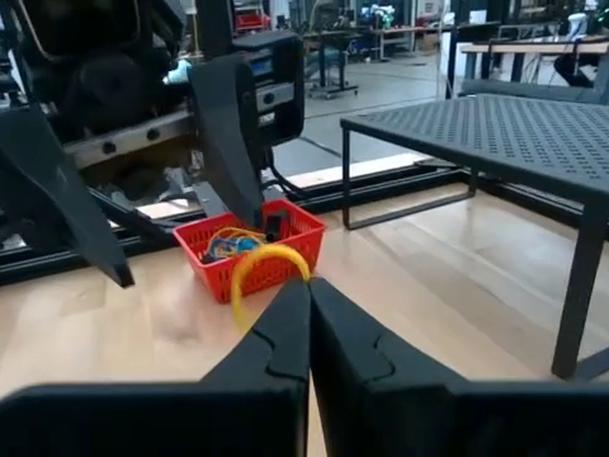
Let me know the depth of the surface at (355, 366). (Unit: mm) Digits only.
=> 65
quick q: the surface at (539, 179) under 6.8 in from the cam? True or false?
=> false
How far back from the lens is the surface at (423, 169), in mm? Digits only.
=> 734
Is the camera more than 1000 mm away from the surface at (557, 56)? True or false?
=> true
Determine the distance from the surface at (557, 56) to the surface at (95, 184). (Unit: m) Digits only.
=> 3.921
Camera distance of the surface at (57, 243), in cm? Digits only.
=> 16.6
